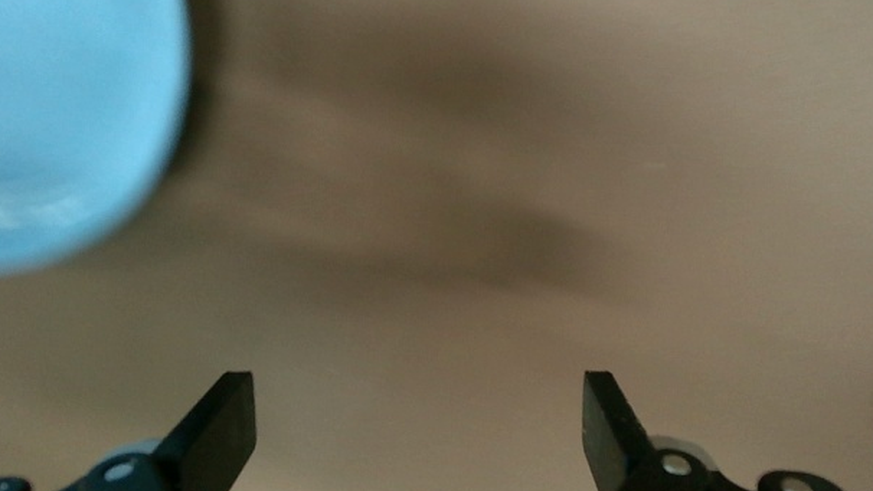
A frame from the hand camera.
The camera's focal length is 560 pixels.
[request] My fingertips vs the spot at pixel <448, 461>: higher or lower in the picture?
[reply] higher
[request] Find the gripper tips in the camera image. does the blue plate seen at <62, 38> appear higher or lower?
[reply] higher
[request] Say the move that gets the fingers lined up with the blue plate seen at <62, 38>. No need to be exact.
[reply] 12 cm left, 11 cm up
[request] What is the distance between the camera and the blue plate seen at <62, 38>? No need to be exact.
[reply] 19 cm
